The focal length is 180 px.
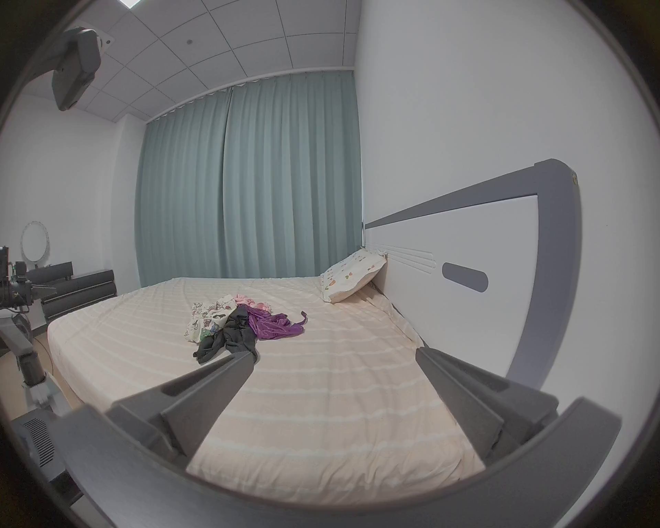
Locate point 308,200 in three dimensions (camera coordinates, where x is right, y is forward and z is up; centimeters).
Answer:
(-21.4, 180.7, 66.4)

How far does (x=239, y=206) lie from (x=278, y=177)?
545 mm

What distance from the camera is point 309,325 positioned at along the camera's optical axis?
71.5 centimetres

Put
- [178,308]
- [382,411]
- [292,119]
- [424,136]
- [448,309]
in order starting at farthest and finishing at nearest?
[292,119]
[178,308]
[424,136]
[448,309]
[382,411]

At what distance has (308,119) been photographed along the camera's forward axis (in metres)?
1.67

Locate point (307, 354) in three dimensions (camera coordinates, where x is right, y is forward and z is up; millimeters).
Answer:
(-67, 522, -284)

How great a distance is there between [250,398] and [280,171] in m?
1.97

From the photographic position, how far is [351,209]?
6.058ft

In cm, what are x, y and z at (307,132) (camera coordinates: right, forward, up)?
(-23.7, 169.2, 145.7)

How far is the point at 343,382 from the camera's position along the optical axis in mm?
397

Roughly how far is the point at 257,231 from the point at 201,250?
0.80 meters

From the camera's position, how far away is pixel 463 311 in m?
0.33

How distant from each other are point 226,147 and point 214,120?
21.13 inches

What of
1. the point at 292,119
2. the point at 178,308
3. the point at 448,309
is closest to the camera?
the point at 448,309

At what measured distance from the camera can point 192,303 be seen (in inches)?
35.93

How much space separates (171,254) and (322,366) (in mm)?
2595

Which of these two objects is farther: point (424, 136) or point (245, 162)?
point (245, 162)

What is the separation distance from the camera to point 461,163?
31.1 centimetres

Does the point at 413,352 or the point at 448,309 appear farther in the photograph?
the point at 413,352

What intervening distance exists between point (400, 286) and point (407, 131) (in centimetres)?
63.7

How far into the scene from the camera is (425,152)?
18.20 inches

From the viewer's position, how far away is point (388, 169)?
0.87 meters

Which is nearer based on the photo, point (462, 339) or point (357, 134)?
point (462, 339)
